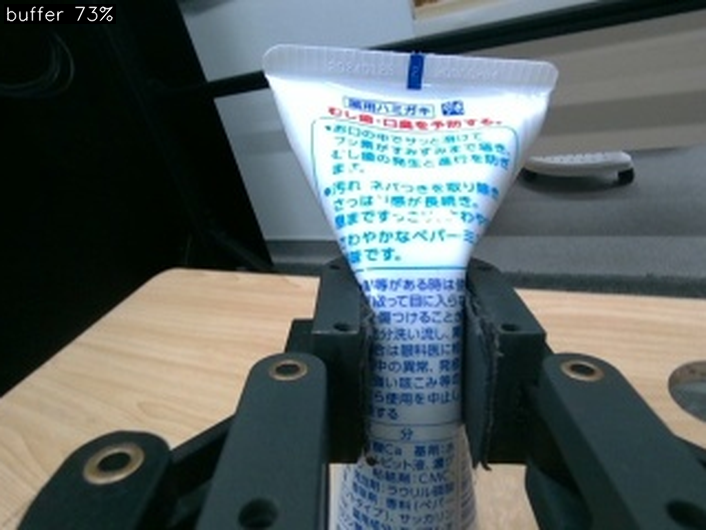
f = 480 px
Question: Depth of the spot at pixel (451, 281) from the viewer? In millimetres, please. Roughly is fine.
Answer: The spot at pixel (451, 281) sits about 93 millimeters away.

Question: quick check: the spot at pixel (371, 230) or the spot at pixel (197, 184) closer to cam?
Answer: The nearer one is the spot at pixel (371, 230).

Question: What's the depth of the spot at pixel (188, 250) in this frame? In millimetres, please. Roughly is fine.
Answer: Maybe 1517 millimeters.

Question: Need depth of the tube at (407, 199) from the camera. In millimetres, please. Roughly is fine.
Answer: The depth is 96 millimeters.

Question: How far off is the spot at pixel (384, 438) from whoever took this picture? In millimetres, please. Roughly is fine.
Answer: The camera is 91 millimeters from the spot at pixel (384, 438).

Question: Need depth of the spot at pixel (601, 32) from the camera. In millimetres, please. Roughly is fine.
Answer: Estimated at 1010 millimeters.

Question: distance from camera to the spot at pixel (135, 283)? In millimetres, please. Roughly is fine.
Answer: Looks like 1421 millimeters.

